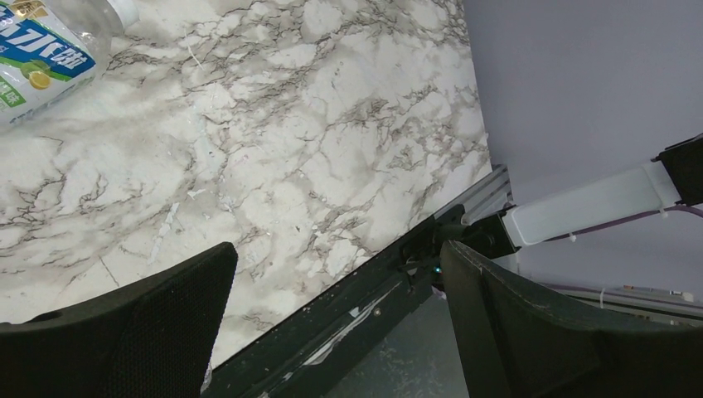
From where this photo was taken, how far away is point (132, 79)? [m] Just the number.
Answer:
0.316
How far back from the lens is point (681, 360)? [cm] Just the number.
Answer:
4.5
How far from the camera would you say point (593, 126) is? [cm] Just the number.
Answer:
67.4
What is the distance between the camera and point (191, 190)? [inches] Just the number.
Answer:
13.8
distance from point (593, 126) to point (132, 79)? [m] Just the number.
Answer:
0.742
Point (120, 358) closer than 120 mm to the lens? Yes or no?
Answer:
Yes
